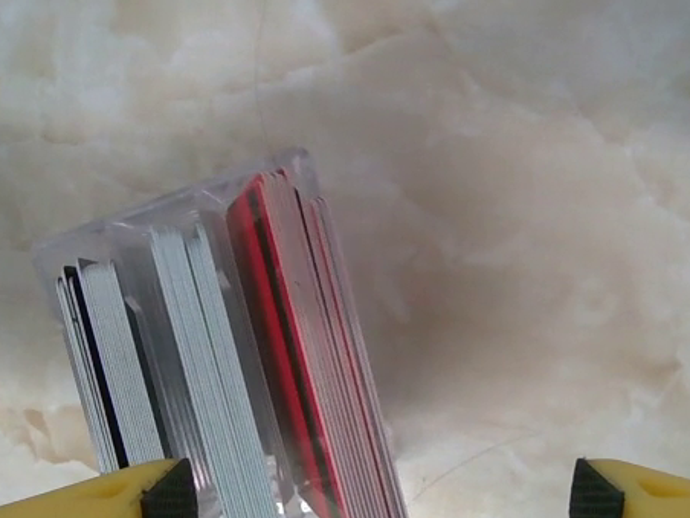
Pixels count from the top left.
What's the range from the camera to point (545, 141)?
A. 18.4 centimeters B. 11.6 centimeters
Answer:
A
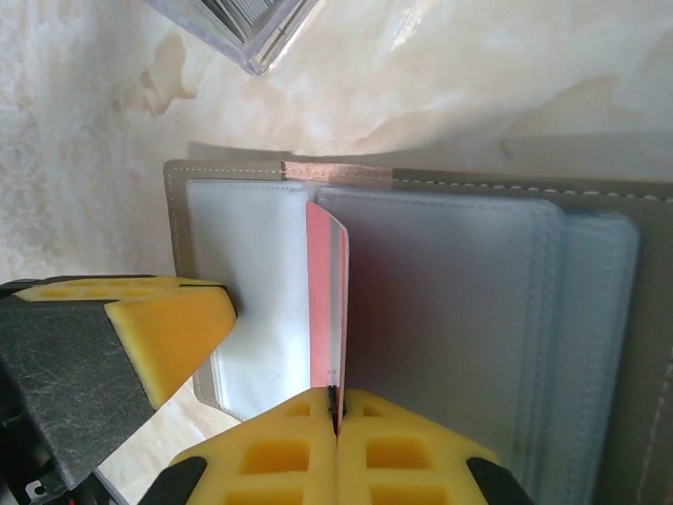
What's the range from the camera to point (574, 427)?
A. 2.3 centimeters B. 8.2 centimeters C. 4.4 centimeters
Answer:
B
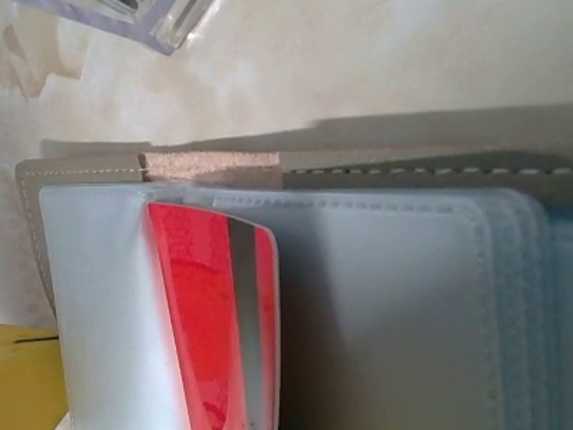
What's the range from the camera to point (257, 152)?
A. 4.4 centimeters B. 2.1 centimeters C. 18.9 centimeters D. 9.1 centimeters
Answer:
D
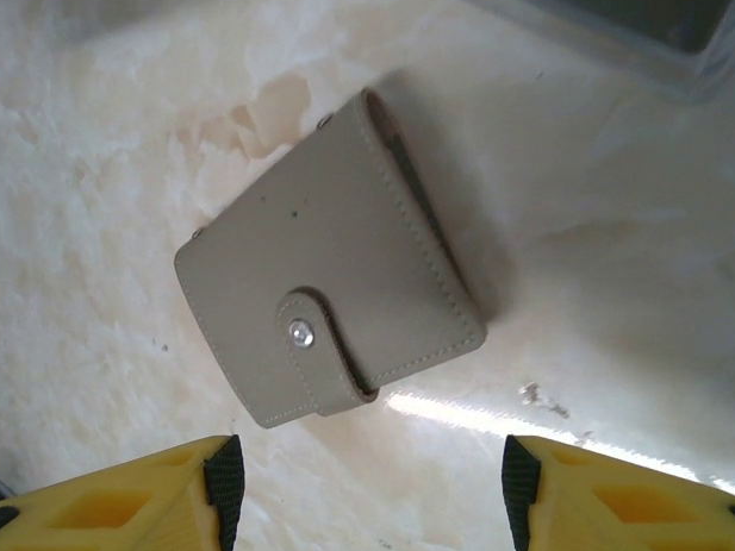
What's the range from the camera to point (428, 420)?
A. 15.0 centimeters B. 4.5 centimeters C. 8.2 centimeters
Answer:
A
